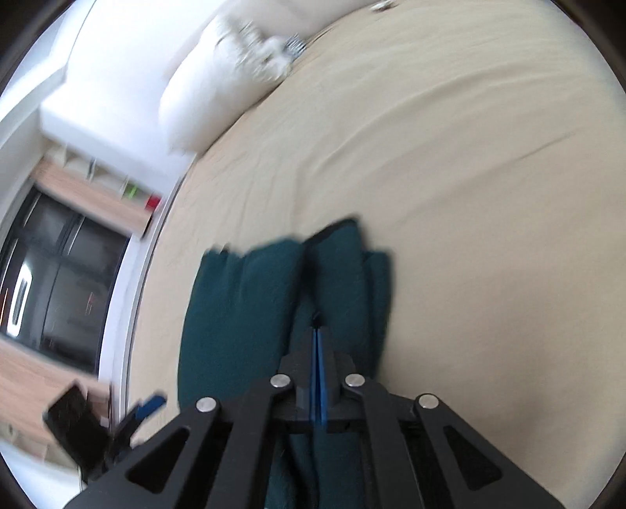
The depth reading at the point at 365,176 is 23 cm.
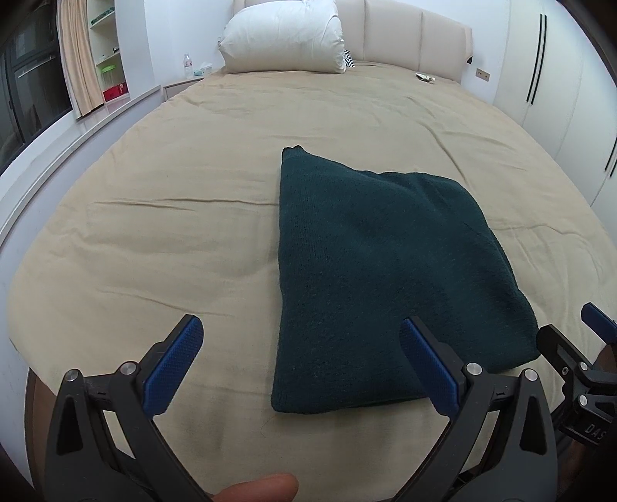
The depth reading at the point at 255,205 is 27 cm.
